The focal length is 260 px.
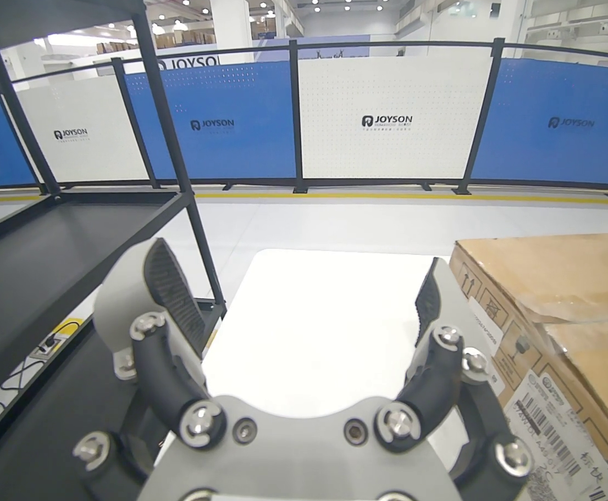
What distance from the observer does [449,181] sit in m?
2.423

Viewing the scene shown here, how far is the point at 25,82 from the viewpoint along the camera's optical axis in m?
2.199

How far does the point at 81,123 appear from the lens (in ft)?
7.533

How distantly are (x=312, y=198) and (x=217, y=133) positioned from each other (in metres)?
1.035

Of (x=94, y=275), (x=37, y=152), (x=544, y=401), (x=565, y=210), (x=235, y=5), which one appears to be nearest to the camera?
(x=544, y=401)

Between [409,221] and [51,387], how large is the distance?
6.856 ft

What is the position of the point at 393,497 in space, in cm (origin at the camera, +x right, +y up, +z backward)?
(1.6, -4.6, -4.6)

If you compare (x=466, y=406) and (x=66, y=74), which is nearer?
(x=466, y=406)

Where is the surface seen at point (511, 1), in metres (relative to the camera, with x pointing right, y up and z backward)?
(2.586, 3.107, -2.885)

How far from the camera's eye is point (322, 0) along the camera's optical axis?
14.472 ft

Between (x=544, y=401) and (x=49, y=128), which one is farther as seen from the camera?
(x=49, y=128)

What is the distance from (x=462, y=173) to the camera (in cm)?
236.3

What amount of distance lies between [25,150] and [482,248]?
12.944 feet

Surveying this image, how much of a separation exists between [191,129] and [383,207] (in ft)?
6.009

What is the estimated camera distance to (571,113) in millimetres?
1958

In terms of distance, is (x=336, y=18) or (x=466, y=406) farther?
(x=336, y=18)

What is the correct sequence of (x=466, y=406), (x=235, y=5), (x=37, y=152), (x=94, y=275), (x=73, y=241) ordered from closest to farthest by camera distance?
1. (x=466, y=406)
2. (x=94, y=275)
3. (x=73, y=241)
4. (x=37, y=152)
5. (x=235, y=5)

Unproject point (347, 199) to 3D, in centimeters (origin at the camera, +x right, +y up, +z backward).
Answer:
(39.5, 45.9, -236.9)

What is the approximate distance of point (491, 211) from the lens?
209.7cm

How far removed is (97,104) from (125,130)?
0.312 meters

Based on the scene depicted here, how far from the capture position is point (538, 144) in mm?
2131

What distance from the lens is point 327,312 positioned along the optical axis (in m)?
0.418

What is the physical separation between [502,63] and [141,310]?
273.3cm
